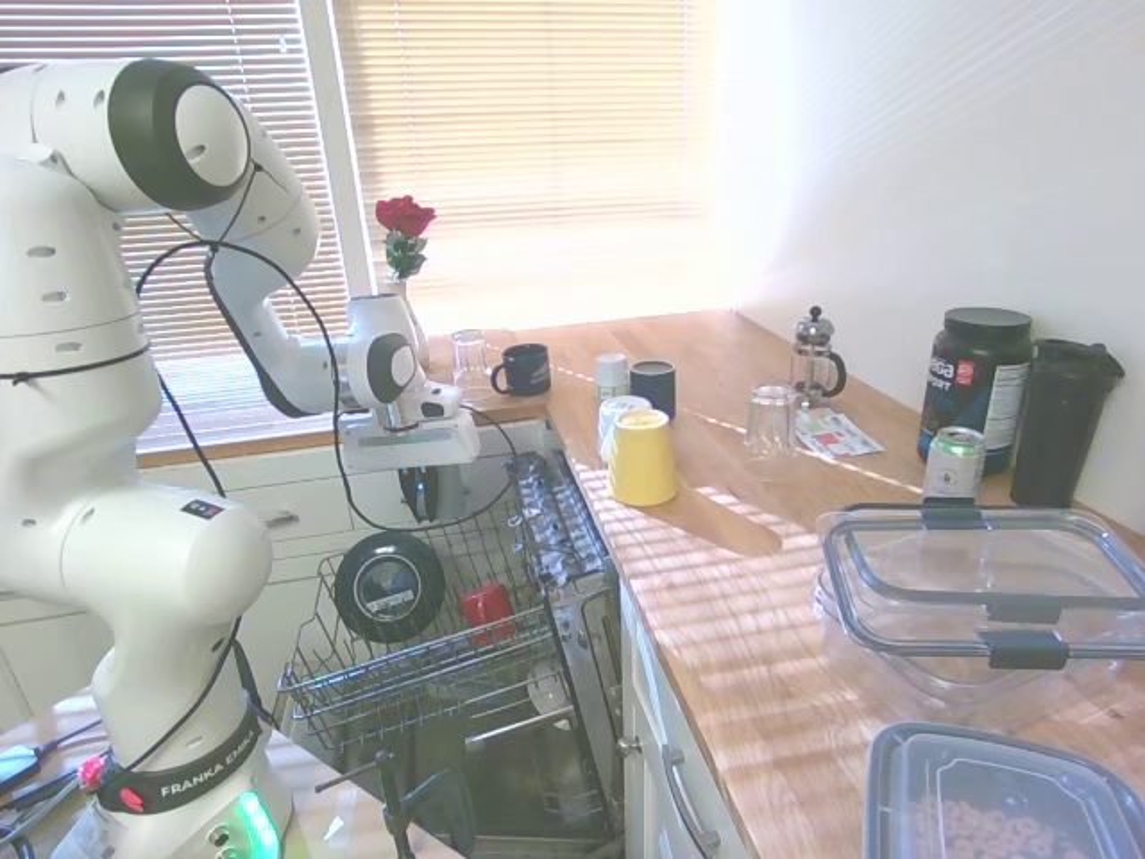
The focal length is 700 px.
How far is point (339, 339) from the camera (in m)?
0.87
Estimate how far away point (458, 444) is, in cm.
100.9
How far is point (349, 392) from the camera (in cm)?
86.7
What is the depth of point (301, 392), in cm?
87.1
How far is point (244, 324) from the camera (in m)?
0.80
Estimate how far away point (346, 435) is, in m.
1.03
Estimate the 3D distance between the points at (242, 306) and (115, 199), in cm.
24.2
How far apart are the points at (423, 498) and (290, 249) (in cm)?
46.7
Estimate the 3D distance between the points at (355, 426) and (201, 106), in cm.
56.6
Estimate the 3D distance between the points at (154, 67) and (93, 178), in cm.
9.2
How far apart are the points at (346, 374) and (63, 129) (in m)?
0.40
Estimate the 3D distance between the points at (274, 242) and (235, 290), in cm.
10.0
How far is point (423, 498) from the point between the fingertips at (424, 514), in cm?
3.7
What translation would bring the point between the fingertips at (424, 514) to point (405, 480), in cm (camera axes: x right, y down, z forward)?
-2.2, -5.5, -3.4
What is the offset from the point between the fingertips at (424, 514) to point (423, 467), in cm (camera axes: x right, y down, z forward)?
0.7, -7.4, -4.7
